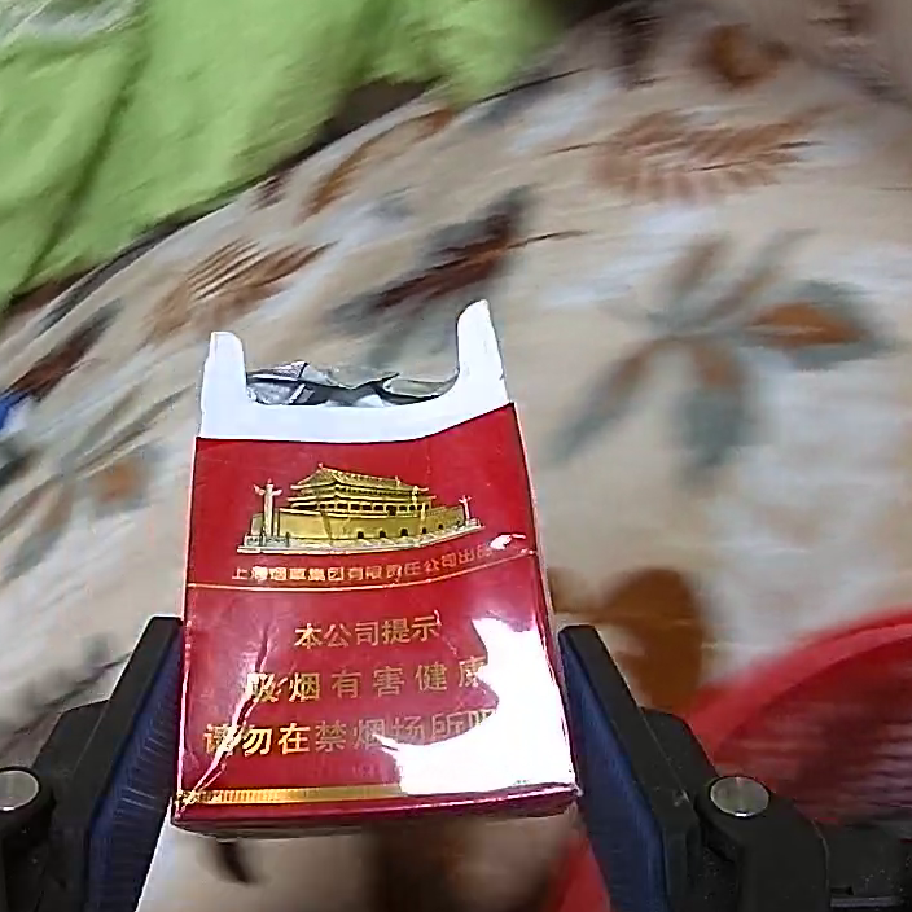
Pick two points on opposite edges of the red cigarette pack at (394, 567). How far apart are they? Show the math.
Physical span ≈ 5.3 cm
Endpoints: (187, 583), (540, 556)
Span in the image = √((540 − 187)² + (583 − 556)²) = 354 px
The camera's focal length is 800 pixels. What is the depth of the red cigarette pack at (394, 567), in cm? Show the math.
Depth = focal length × physical span / span in the image = 800 × 5.3 / 354 = 12.0 cm
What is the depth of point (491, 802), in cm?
9.5
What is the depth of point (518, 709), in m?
0.102
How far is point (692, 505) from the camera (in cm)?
27.0
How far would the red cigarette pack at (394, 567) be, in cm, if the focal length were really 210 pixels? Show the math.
Depth = focal length × physical span / span in the image = 210 × 5.3 / 354 = 3.1 cm
